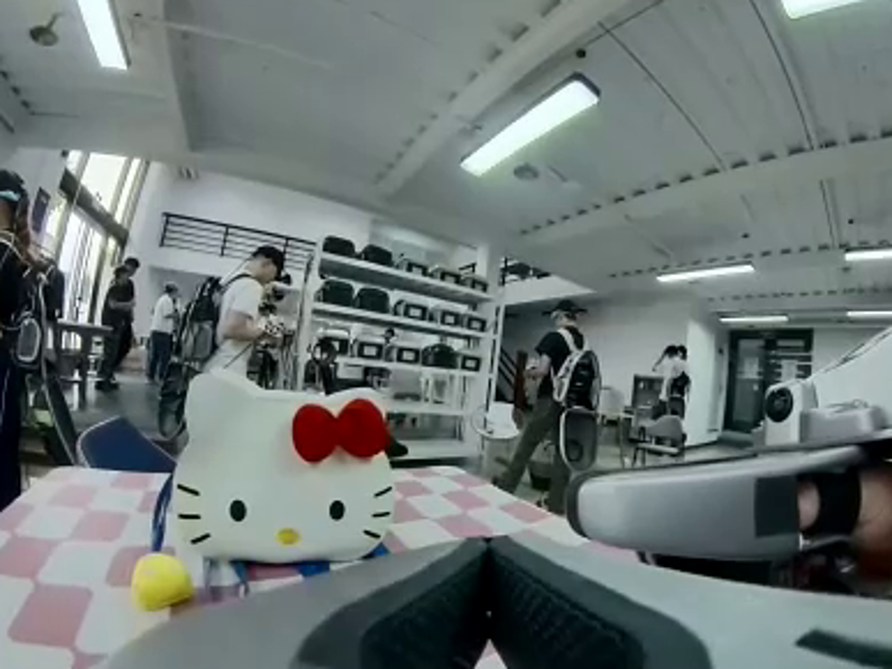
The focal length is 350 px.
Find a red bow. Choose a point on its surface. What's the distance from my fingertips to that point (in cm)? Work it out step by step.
Where the fingertips would meet: at (505, 528), depth ≈ 11.0 cm
Red bow: at (356, 430), depth ≈ 35.9 cm
Ahead = object depth − fingertip depth = 35.9 − 11.0 = 24.9 cm
Right of the fingertips ≈ -14.2 cm
Down from the fingertips ≈ 1.3 cm
Straight-line distance = √(ahead² + right² + down²) = √(24.9² + (-14.2)² + 1.3²) = 28.7 cm
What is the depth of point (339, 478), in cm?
35.4
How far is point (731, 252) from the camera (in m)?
3.848
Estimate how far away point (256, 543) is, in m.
0.309
